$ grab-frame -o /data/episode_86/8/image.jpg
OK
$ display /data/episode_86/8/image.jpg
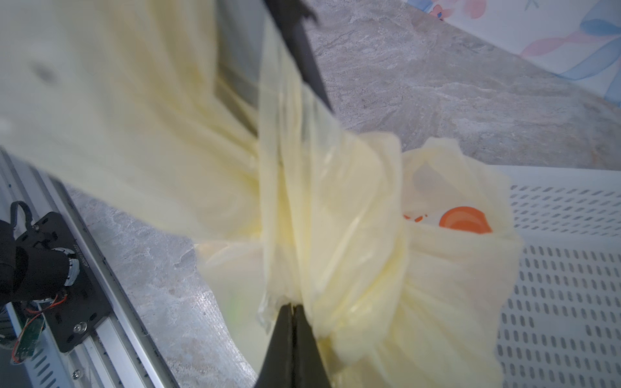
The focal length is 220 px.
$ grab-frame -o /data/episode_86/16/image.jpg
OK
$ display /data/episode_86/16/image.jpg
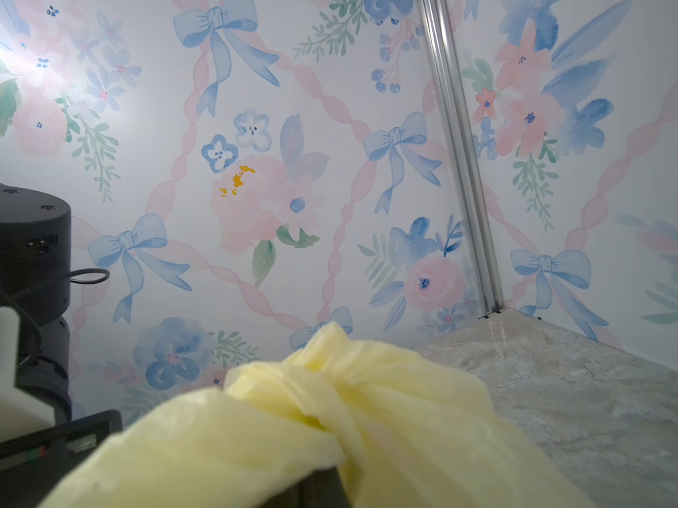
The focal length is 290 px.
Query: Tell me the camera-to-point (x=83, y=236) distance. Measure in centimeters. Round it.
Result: ~45 centimetres
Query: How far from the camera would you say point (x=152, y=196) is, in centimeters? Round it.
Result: ~47 centimetres
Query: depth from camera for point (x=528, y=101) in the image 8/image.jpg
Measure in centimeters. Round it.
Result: ~36 centimetres
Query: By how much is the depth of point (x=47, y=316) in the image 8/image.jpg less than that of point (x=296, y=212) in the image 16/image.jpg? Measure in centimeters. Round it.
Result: 25 centimetres
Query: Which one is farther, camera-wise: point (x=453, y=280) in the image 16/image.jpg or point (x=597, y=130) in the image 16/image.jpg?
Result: Point (x=453, y=280) in the image 16/image.jpg
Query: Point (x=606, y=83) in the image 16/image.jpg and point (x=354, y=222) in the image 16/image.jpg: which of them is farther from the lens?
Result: Point (x=354, y=222) in the image 16/image.jpg
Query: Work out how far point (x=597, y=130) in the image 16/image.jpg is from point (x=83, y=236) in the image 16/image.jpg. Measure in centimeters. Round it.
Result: ~80 centimetres
